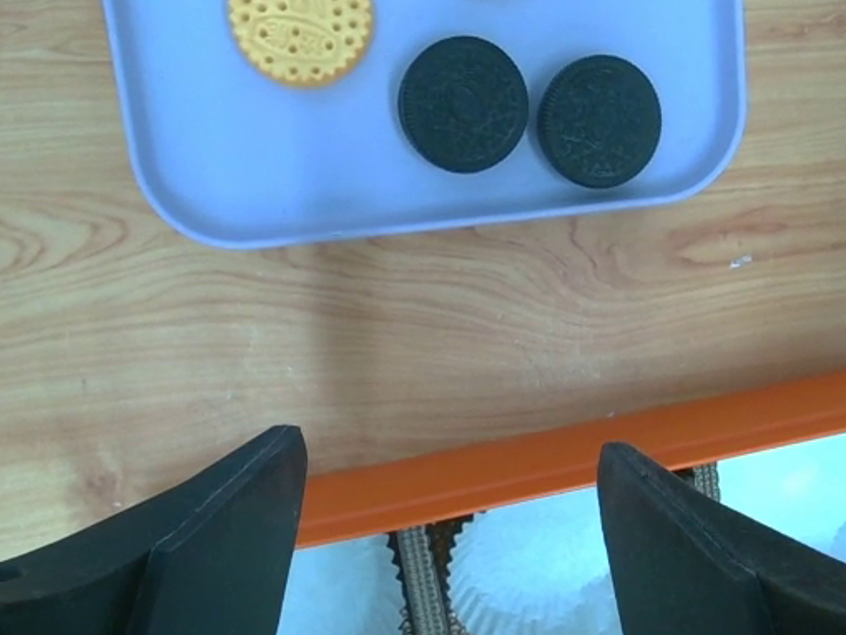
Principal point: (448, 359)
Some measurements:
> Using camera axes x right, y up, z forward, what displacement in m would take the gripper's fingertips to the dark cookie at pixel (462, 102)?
(0.006, 0.108, 0.101)
